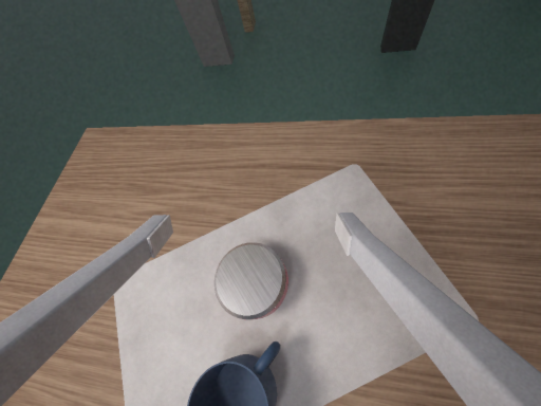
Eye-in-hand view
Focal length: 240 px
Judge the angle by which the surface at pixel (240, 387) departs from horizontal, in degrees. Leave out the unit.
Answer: 0
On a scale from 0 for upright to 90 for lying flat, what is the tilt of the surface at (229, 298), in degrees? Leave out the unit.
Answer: 90
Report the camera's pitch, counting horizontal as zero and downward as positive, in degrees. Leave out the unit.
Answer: 63
